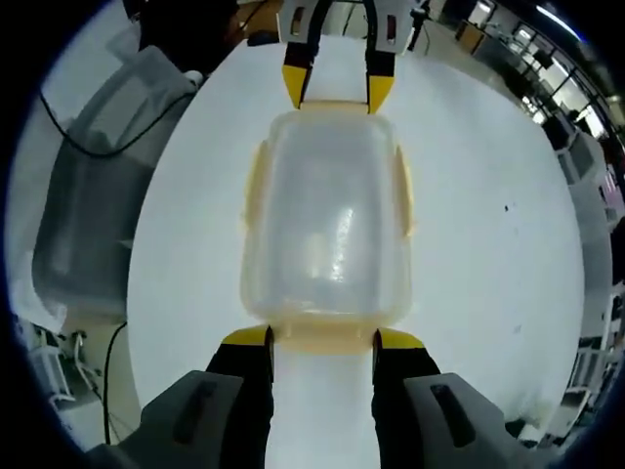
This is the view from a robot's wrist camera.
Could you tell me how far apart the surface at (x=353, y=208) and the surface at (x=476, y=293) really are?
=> 203 millimeters
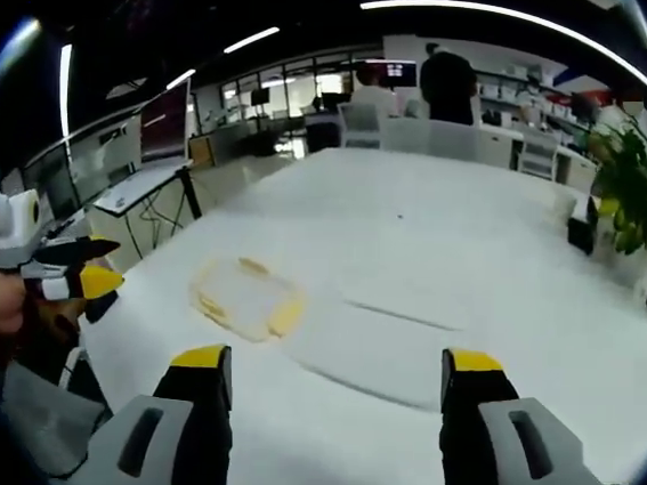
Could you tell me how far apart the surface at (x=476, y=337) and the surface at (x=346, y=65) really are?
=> 5990 millimeters
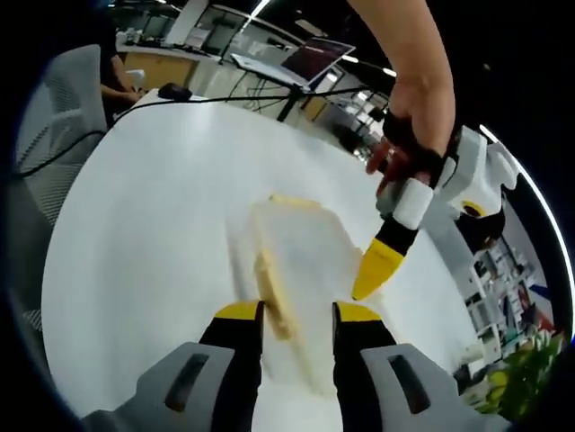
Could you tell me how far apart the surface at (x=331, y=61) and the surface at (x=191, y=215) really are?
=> 645 millimeters
